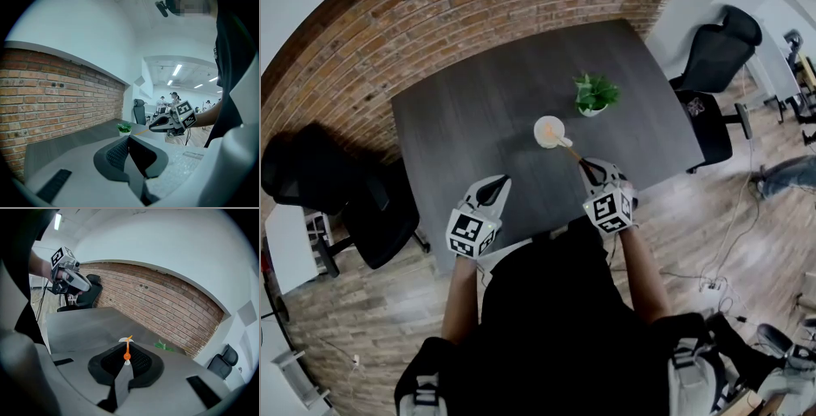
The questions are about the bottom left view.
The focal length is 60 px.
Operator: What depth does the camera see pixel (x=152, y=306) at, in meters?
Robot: 0.689 meters
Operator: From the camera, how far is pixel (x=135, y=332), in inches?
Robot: 22.7 inches
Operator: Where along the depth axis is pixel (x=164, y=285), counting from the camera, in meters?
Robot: 0.593 meters
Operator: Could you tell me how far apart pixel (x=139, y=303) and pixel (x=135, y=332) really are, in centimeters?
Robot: 35.4 centimeters
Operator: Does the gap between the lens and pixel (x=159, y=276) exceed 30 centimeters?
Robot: yes
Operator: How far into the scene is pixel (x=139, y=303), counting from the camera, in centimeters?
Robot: 74.9 centimeters
